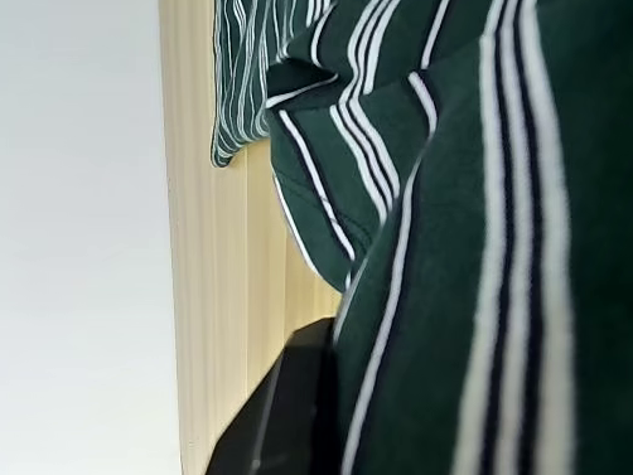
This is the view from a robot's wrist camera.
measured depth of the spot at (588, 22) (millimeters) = 64
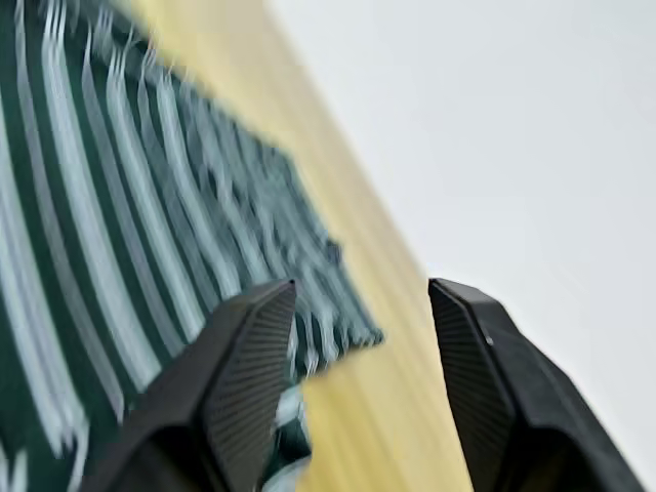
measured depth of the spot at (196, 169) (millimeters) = 246
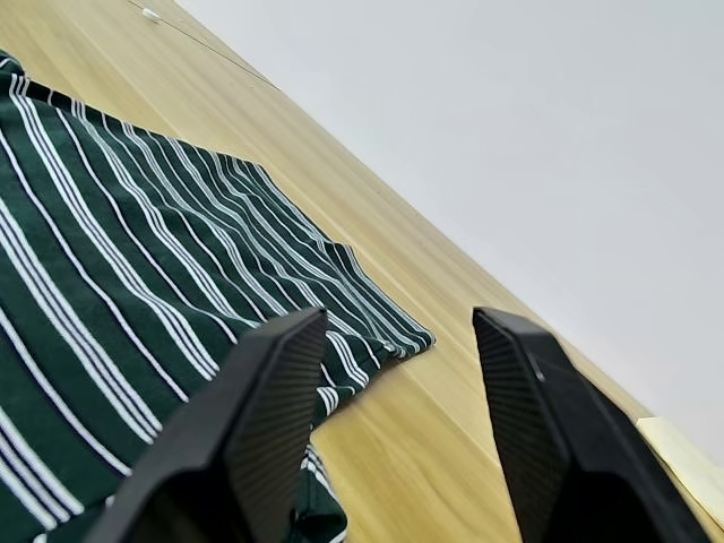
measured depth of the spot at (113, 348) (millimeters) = 150
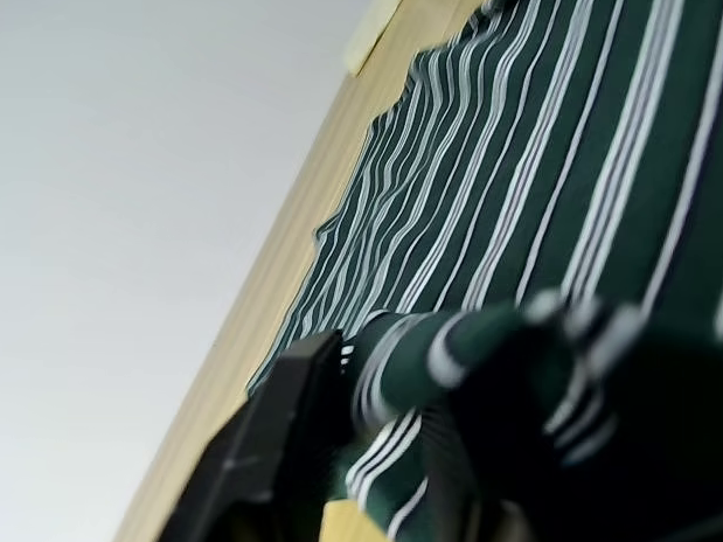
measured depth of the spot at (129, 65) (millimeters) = 578
